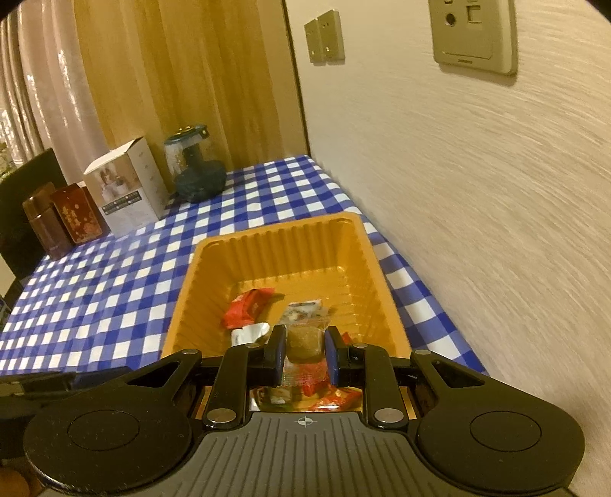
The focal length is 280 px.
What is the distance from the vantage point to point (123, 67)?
18.08 inches

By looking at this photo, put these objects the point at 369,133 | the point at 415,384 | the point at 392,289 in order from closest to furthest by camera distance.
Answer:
the point at 415,384 → the point at 392,289 → the point at 369,133

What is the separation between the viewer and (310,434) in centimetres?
5.2

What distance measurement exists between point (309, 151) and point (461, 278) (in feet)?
1.941

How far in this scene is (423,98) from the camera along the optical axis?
0.218 metres

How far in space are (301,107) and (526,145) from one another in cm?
62.7

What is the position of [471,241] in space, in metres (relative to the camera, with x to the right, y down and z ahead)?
(0.150, -0.020, 0.222)

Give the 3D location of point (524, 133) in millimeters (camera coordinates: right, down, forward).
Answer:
(143, -84, 128)

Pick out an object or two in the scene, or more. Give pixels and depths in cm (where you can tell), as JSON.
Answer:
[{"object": "clear wrapper", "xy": [303, 341]}, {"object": "tray", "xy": [275, 232], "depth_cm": 35.8}]

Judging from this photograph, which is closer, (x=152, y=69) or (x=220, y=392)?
(x=220, y=392)

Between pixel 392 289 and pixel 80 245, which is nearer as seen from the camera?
pixel 392 289

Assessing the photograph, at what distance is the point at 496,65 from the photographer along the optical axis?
120 millimetres

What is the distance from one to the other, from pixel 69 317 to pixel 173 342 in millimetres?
347

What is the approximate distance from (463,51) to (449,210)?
0.149m

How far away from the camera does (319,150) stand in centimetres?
63.4

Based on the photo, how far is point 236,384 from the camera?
0.070m

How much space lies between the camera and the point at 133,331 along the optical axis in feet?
1.150

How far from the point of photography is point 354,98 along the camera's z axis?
36.4 centimetres
